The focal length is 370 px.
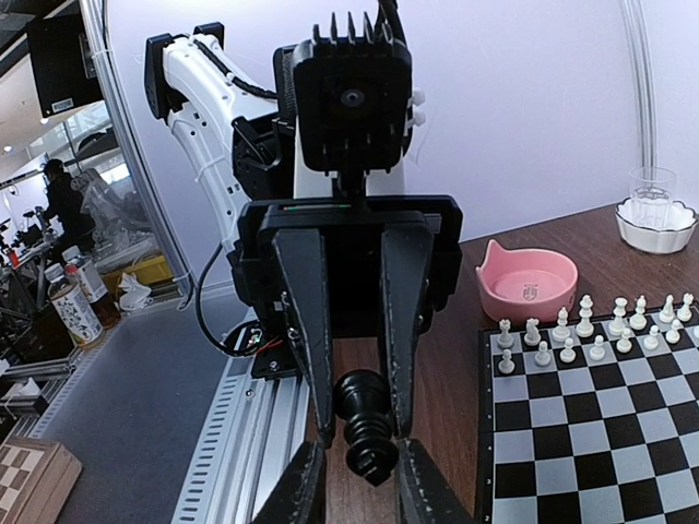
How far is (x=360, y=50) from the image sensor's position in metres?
0.094

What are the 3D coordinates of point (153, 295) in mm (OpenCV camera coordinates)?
(-461, 83, 760)

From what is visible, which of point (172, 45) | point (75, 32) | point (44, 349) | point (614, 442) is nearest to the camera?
point (614, 442)

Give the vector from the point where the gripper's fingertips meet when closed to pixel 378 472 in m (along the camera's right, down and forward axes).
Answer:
(0.004, -0.001, -0.009)

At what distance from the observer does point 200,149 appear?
39.9 cm

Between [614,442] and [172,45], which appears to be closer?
[614,442]

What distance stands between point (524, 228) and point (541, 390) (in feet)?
1.264

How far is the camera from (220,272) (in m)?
0.707

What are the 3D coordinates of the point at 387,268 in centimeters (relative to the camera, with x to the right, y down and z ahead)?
(1.2, 0.3, 13.5)

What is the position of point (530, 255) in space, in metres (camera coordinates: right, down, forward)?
(0.238, -0.004, 0.465)

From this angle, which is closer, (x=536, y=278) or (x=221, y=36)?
(x=221, y=36)

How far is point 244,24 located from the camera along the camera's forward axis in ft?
1.654

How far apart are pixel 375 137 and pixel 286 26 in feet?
1.725

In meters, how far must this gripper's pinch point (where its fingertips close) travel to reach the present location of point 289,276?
0.068

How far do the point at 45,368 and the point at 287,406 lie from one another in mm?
601

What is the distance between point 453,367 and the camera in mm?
375

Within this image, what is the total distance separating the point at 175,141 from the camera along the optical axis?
59.9 cm

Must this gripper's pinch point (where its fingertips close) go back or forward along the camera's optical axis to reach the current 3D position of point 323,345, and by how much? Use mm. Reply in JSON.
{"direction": "forward", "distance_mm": 28}

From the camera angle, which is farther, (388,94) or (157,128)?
(157,128)

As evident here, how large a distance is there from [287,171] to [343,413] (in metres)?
0.188

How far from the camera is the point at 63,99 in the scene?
1.747 feet

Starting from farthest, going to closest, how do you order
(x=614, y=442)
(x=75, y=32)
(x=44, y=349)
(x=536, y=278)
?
(x=44, y=349) → (x=75, y=32) → (x=536, y=278) → (x=614, y=442)

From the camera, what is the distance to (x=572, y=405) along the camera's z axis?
26.4 cm

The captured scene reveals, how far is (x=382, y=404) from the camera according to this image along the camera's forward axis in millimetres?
108

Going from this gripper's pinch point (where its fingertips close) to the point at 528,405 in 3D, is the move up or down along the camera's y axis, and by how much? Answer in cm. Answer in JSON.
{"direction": "down", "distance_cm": 7.4}

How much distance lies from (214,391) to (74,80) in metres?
0.685

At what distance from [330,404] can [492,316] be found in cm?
35.7
